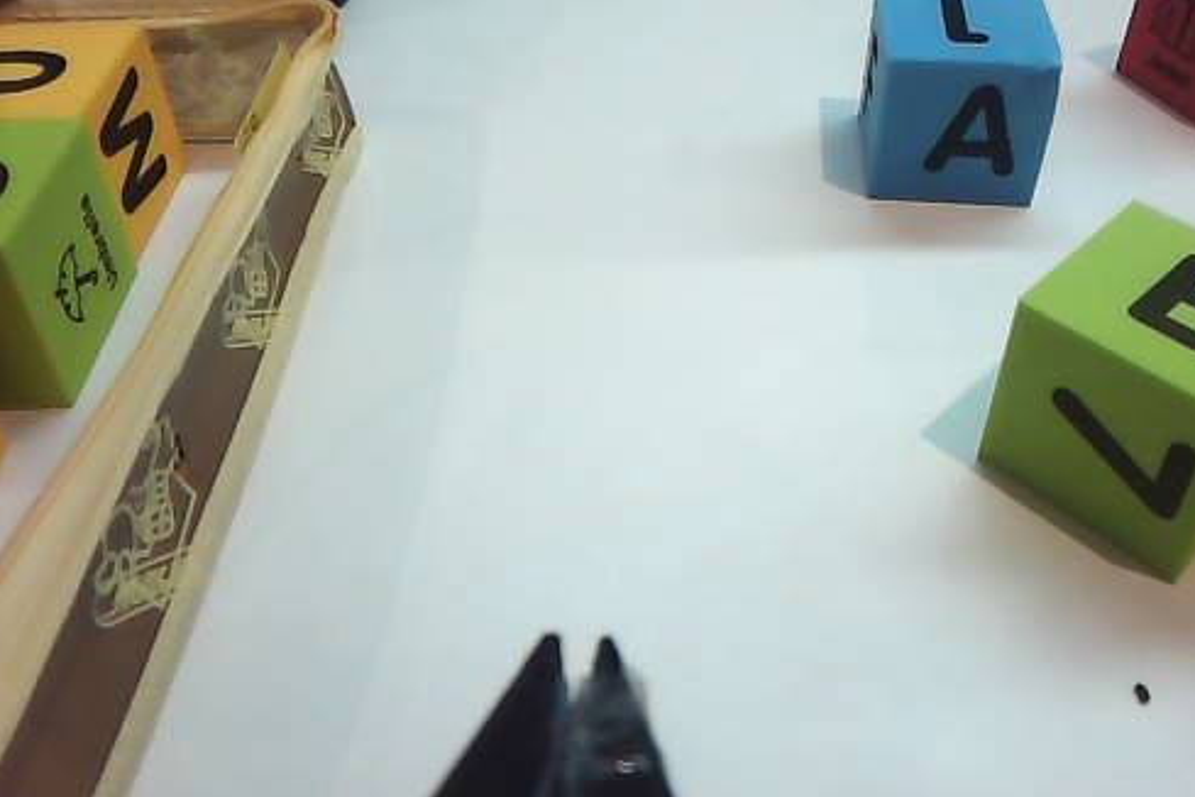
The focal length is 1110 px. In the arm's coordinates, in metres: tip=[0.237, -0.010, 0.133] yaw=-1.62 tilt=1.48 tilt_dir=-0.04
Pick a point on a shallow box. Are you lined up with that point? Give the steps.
Shallow box: at (199, 380)
Spot straight below the gripper: below the picture
Gap right in the picture ≈ -0.099 m
Gap up in the picture ≈ 0.125 m
Picture right, in the arm's axes = (cos(yaw), sin(yaw)) = (cos(-1.62), sin(-1.62)) = (-0.049, -0.999)
Picture up, in the arm's axes = (-sin(yaw), cos(yaw)) = (0.999, -0.049)
Move = gap right · picture right + gap up · picture up = -0.099 · (-0.049, -0.999) + 0.125 · (0.999, -0.049) = (0.130, 0.093) m
Goal = tip + move = (0.237, -0.010) + (0.130, 0.093) = (0.367, 0.083) m
Distance to move = √(0.130² + 0.093²) = 0.160 m
Lined up (within 0.02 m)? 0.160 ≥ 0.02, so no
